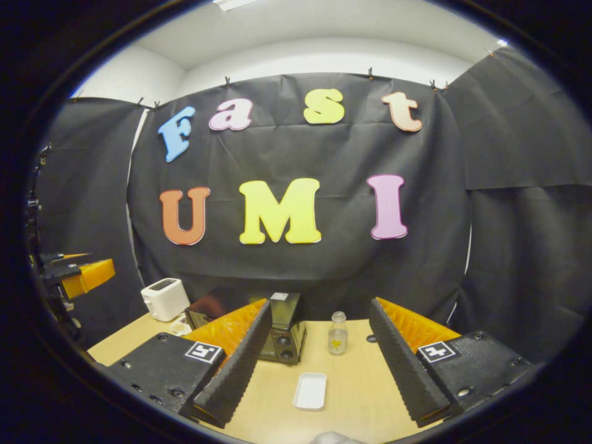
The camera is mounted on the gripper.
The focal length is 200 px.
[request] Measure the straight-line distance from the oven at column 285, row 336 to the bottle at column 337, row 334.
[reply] 156 mm.
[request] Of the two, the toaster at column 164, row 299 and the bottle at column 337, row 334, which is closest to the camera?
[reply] The bottle.
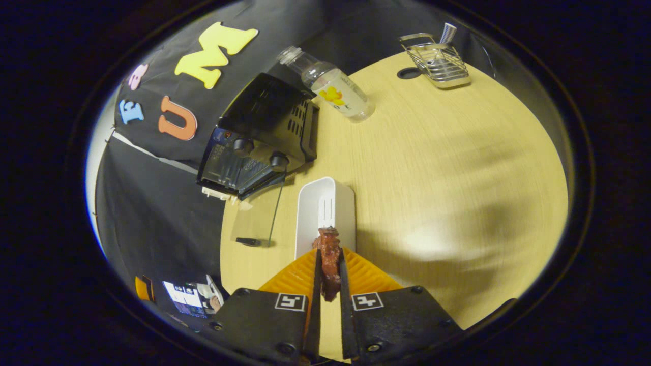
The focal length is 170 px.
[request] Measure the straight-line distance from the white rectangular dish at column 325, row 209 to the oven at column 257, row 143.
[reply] 156 mm.
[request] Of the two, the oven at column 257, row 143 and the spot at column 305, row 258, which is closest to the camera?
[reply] The spot at column 305, row 258.
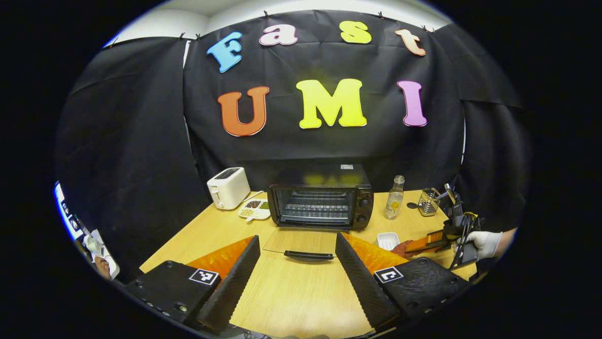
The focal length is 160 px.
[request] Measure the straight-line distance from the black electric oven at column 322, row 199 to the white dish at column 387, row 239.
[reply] 322 mm.
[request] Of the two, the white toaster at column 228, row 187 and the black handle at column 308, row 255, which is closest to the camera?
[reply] The black handle.
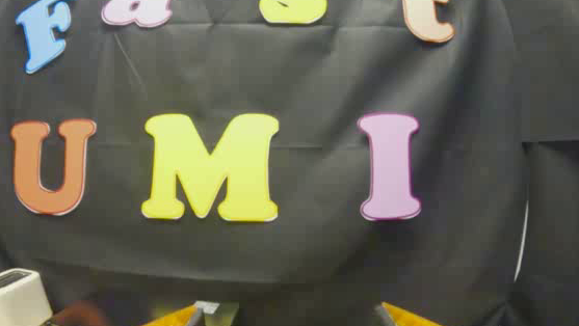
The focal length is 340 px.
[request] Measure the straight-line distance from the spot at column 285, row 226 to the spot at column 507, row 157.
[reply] 658 mm.
